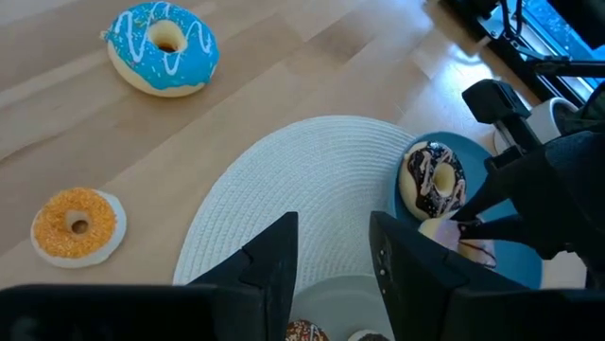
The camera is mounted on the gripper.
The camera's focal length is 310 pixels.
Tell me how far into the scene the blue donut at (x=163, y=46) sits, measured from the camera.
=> about 10.0 inches
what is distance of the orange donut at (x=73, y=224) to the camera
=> about 7.5 inches
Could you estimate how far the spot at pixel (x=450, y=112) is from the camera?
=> about 16.3 inches
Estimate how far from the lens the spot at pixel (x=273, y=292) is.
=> about 2.7 inches
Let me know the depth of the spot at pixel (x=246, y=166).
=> about 10.3 inches
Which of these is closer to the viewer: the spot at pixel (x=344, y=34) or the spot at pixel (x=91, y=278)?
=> the spot at pixel (x=91, y=278)
